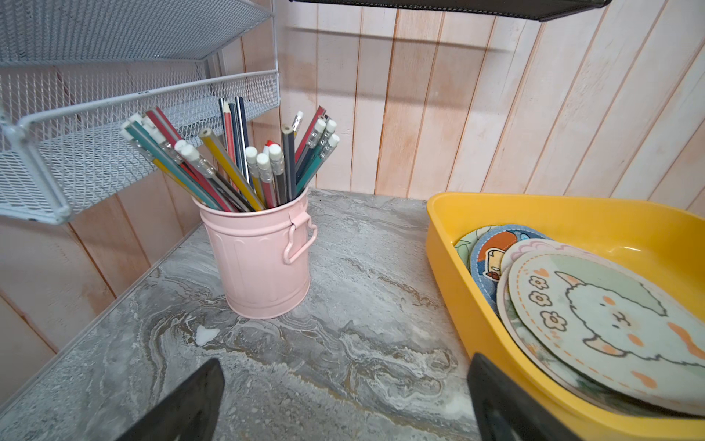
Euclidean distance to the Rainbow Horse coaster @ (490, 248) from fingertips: 0.280 meters
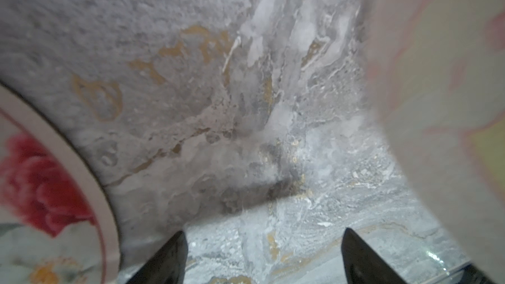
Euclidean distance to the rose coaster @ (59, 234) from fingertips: 0.085 meters
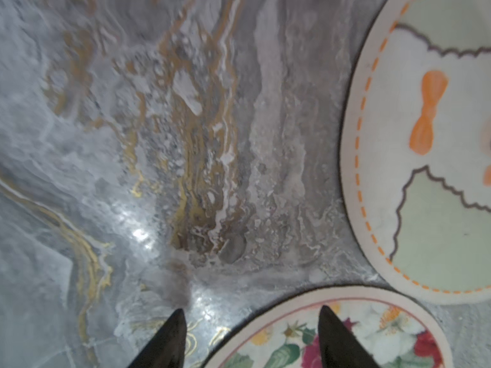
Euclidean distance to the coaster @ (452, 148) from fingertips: 0.123 meters
